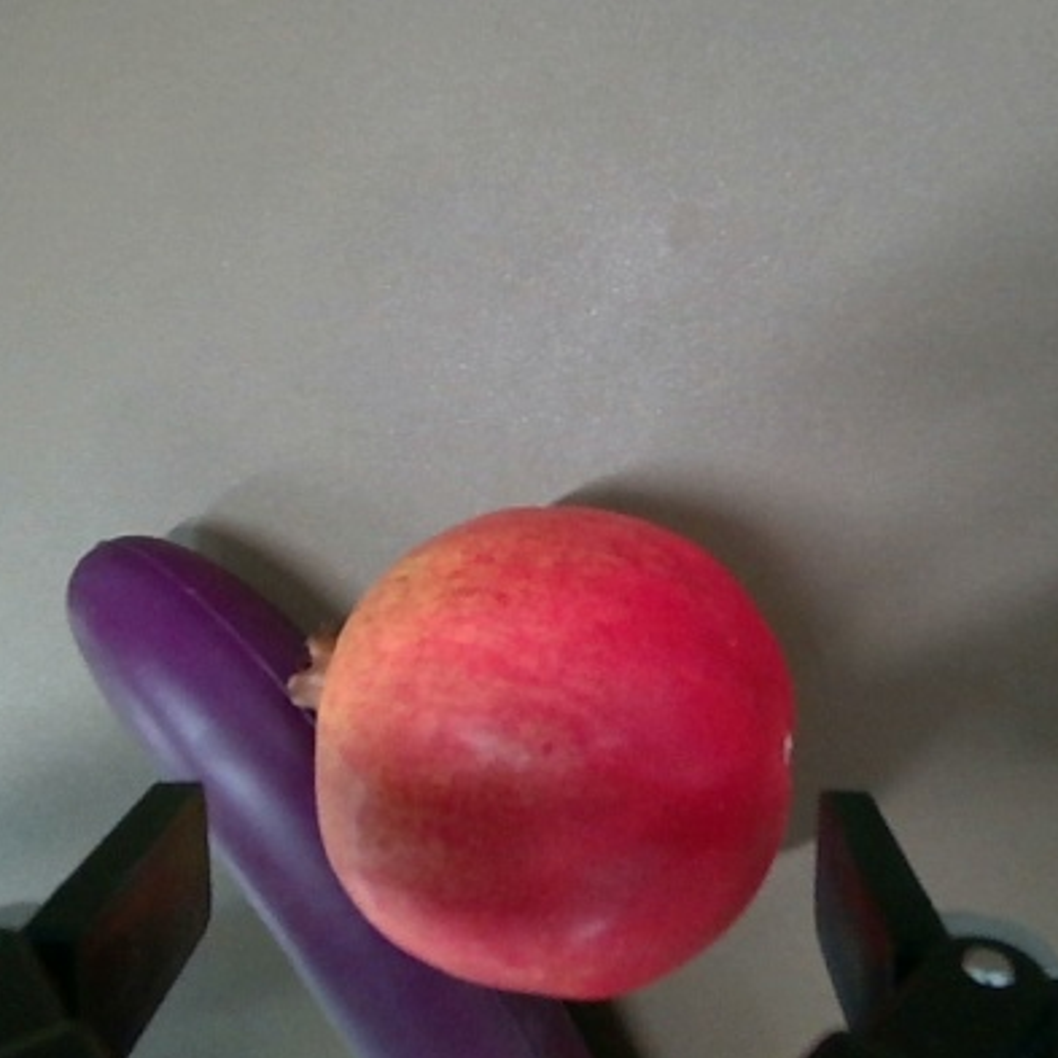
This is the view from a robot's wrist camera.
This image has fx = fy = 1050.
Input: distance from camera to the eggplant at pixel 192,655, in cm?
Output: 20 cm
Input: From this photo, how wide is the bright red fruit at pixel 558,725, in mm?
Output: 70 mm
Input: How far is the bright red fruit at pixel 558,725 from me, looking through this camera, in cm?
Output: 14 cm
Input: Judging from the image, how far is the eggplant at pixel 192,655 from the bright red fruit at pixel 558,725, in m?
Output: 0.10 m
